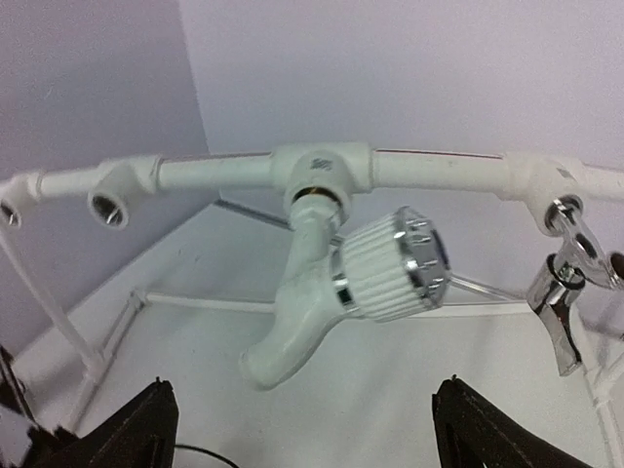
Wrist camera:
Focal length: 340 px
fingertips → the silver faucet at (x=563, y=293): 0.165m.
